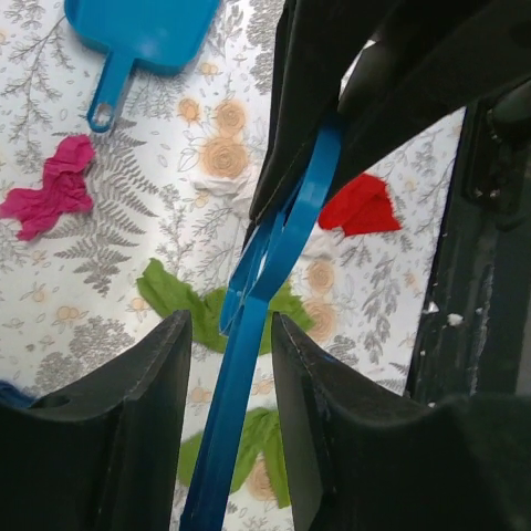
How far should the end effector advance along its axis to be level with the blue dustpan at (156, 35), in inches? Answer: 13.1 in
Is the blue dustpan at (156, 35) on the gripper's line, within 2 in? Reply YES or NO. Answer: NO
